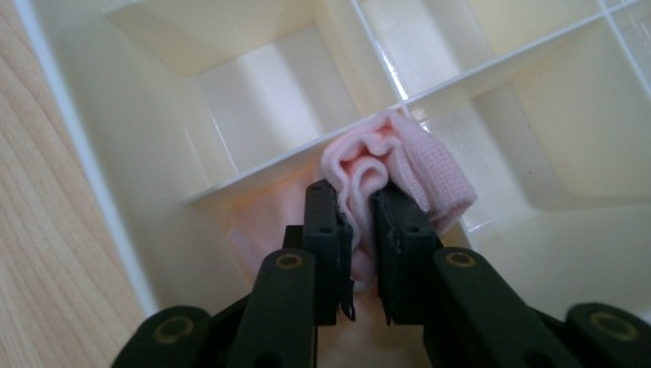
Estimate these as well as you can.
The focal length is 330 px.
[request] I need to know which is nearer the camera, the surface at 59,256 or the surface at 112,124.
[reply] the surface at 112,124
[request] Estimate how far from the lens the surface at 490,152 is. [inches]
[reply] about 5.4 inches
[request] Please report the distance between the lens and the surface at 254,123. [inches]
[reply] about 5.3 inches
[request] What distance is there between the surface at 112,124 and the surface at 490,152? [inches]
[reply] about 5.2 inches
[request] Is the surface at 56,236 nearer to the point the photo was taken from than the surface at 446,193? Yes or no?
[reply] no
